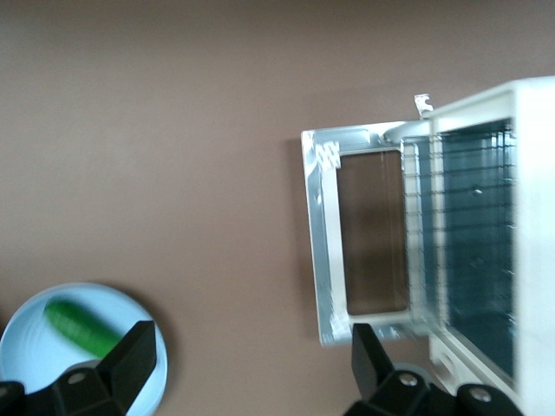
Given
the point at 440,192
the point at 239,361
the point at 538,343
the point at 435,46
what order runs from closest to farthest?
the point at 538,343
the point at 440,192
the point at 435,46
the point at 239,361

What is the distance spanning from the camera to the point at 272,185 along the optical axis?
471mm

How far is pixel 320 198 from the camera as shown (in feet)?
1.465

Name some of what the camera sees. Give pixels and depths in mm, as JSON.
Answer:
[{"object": "oven", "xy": [529, 191], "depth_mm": 269}, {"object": "plate", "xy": [35, 341], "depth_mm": 467}, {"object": "door", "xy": [320, 243], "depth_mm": 454}]

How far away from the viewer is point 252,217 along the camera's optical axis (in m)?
0.474

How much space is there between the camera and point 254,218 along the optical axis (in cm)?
47.5

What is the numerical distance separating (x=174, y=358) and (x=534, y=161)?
49.9 centimetres

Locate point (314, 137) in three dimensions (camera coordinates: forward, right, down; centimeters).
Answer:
(43.6, 4.3, -9.3)

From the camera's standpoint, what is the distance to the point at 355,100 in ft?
1.515

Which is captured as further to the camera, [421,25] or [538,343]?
[421,25]

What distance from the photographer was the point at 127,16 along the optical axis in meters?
0.436

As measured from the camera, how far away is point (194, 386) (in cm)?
49.7

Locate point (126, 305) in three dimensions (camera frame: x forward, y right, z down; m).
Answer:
(0.464, -0.217, 0.136)

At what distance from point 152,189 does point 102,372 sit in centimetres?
38.7

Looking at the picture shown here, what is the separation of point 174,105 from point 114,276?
0.256 meters

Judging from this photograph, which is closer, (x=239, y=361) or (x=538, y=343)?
(x=538, y=343)

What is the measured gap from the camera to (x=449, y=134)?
0.399 meters

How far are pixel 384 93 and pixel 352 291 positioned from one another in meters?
0.288
